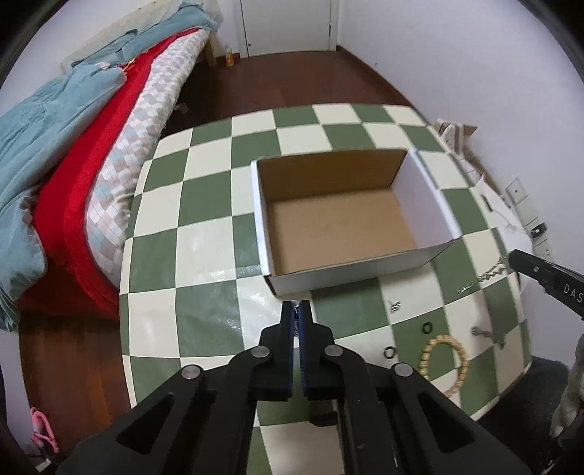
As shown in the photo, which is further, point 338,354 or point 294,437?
point 294,437

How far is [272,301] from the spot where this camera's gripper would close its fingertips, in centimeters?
10.0

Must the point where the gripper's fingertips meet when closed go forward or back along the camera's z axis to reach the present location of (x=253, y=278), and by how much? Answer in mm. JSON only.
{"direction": "forward", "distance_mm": 105}

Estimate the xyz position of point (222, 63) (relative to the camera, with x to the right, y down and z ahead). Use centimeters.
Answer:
(-66.8, -172.1, 147.9)

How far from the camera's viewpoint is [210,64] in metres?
1.446

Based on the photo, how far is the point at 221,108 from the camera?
110.8 cm

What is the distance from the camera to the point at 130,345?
20.0 centimetres

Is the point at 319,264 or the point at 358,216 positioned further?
the point at 358,216

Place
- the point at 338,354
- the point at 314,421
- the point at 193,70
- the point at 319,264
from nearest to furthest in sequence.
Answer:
the point at 338,354
the point at 314,421
the point at 319,264
the point at 193,70

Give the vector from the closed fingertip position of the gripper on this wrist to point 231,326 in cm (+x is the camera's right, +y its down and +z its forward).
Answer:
(-6.4, 4.6, 8.4)

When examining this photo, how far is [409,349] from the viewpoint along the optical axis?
20.0 cm

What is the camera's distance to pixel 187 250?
250 mm

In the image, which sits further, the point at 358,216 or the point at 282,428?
the point at 358,216

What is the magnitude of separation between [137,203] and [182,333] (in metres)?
0.216

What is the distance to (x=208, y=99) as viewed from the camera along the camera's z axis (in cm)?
117.2

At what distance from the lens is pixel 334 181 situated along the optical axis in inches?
10.09

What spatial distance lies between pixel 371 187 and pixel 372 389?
0.866 ft

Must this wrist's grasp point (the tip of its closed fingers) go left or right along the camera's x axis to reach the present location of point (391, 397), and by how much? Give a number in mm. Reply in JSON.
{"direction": "right", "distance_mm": 34}

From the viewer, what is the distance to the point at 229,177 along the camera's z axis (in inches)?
11.57

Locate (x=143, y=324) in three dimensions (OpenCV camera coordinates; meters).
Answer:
(-0.179, 0.091, 0.212)

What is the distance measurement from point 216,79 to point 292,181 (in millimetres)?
1762

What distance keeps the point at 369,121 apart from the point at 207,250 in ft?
1.143

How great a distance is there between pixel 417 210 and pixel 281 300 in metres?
0.184

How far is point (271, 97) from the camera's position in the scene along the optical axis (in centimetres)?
113.5

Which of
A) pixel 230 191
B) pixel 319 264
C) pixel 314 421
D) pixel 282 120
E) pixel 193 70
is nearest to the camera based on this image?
pixel 314 421

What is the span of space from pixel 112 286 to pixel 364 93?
5.280ft

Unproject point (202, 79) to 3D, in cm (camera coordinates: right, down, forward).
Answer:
(-76.5, -140.7, 136.0)
